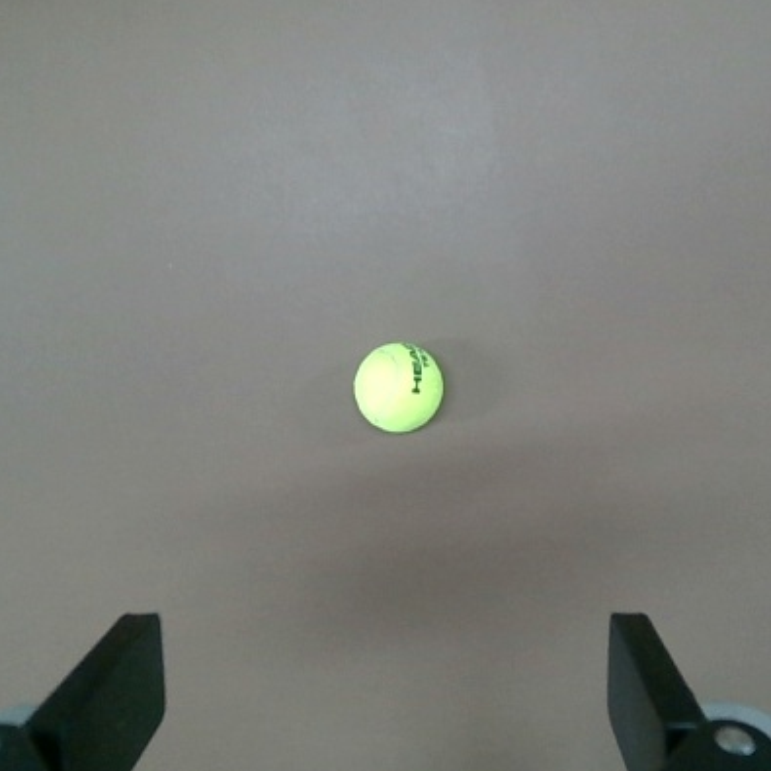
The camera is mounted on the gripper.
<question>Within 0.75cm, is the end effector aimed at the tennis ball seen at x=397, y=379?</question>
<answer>nope</answer>
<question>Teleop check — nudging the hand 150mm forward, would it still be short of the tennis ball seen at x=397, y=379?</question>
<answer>yep</answer>
